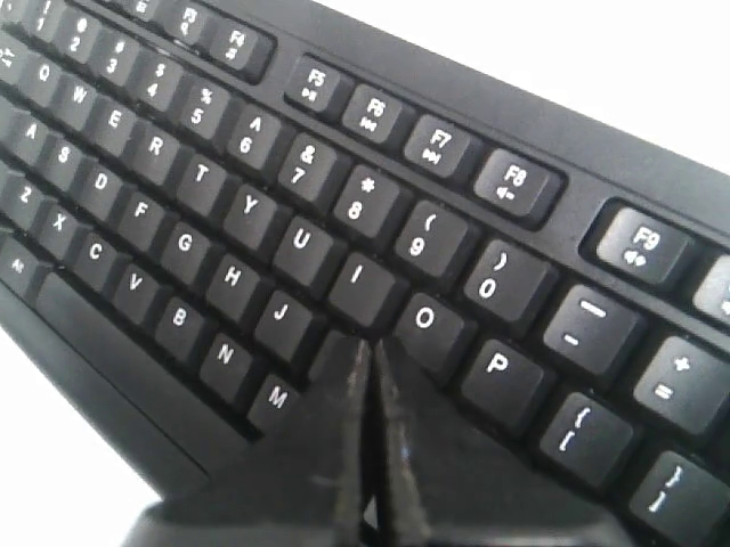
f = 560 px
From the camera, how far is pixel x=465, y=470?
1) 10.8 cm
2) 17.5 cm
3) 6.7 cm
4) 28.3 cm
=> 3)
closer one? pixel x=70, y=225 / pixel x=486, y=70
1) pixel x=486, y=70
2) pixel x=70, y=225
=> 1)
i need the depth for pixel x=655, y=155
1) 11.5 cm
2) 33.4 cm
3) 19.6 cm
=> 1)
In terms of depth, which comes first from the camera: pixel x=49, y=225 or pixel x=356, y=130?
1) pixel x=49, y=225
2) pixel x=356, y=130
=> 2)
